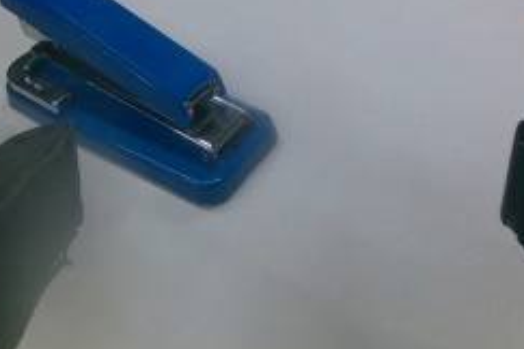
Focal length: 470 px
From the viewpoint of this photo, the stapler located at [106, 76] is 0.200 metres away.
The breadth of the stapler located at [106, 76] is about 0.058 metres.
